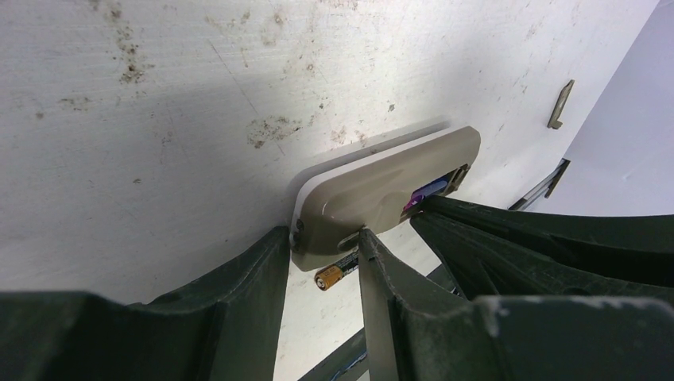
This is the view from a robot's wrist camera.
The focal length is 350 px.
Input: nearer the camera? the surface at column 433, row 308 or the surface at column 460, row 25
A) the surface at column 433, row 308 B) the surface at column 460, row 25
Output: A
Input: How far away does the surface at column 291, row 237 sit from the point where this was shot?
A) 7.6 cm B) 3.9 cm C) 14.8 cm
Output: C
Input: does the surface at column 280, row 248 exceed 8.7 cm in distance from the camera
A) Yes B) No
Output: A
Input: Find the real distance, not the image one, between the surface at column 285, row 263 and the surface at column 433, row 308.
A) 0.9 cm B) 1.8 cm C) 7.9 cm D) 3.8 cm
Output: C
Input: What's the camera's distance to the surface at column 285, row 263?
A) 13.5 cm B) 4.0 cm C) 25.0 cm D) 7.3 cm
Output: A
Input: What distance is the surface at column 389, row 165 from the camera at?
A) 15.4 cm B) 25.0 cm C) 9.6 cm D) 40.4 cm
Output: A
